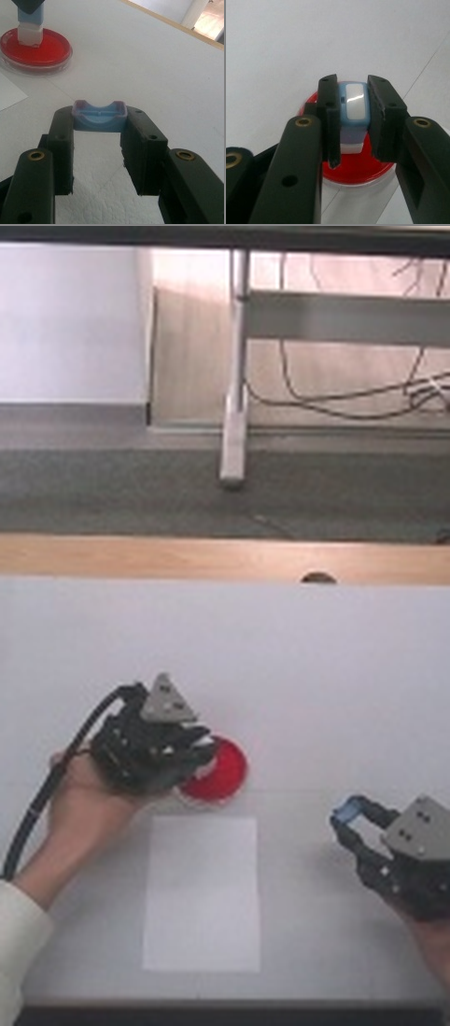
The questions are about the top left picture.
Prompt: How far from the blue cap located at x=100, y=116 is the surface at x=176, y=137? Reply in plain English.
Response: I get 12.9 cm.

Prompt: Between the blue cap located at x=100, y=116 and the surface at x=4, y=164, which is further from where the shot was taken? Reply in plain English.
Response: It's the surface at x=4, y=164.

Prompt: Under 50 cm from the camera, the surface at x=209, y=106? (Y/N)
Response: Y

Prompt: Calculate the distance from the surface at x=131, y=62 to the surface at x=134, y=22. Reply in plain English.
Response: I get 13.5 cm.

Prompt: Estimate depth: the surface at x=131, y=62. Reply in plain English.
Response: The depth is 26.5 cm.

Prompt: farther from camera: the surface at x=134, y=22 or the surface at x=176, y=137? Reply in plain English.
Response: I'd go with the surface at x=134, y=22.

